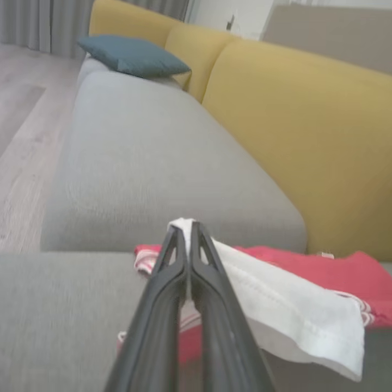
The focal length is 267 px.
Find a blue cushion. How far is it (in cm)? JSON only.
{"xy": [131, 54], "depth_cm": 135.3}
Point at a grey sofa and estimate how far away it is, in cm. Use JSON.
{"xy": [142, 147], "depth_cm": 61.5}
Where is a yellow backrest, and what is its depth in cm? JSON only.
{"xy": [344, 142], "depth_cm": 61.1}
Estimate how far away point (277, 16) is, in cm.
142.4
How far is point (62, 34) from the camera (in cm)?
285.4
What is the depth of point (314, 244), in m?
0.664
